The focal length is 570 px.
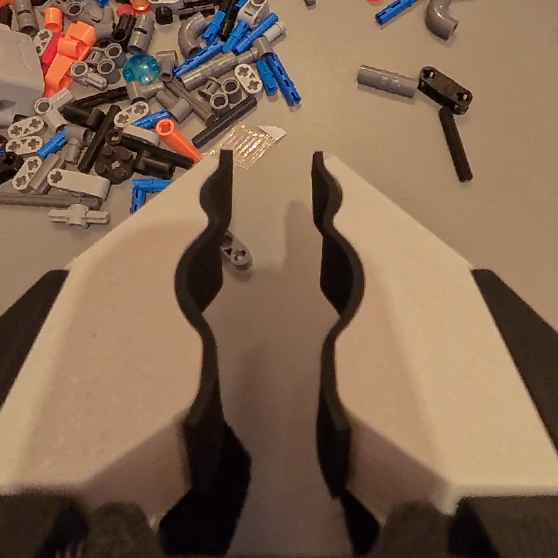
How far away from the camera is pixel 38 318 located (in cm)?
8.5

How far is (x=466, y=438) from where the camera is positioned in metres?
0.071

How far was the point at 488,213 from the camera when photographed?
0.212 metres

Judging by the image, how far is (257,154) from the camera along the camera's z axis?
223 mm

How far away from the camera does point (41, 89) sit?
8.86 inches
